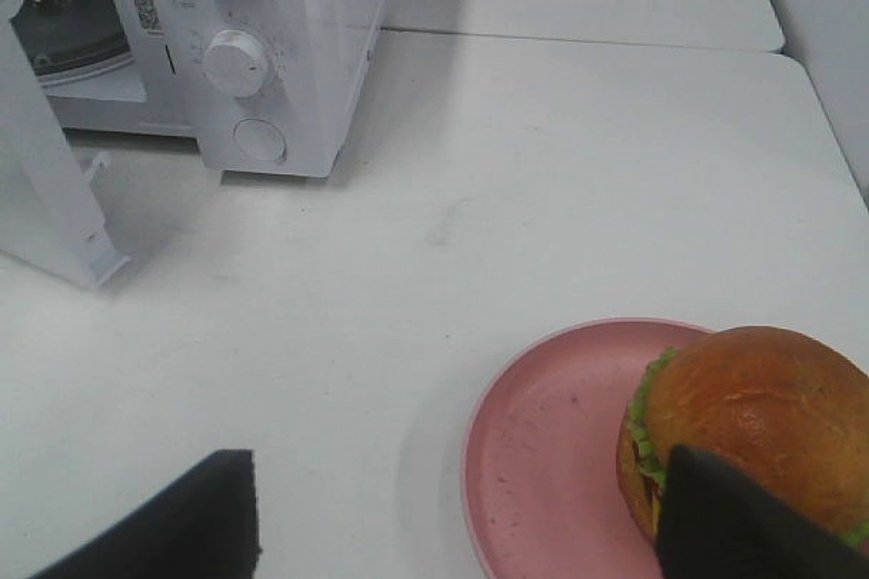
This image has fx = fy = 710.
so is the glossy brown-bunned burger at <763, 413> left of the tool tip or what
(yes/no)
no
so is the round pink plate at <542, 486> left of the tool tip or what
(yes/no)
no
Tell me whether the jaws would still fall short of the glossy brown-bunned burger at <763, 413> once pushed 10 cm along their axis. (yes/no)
yes
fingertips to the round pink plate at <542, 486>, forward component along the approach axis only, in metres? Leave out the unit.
0.221
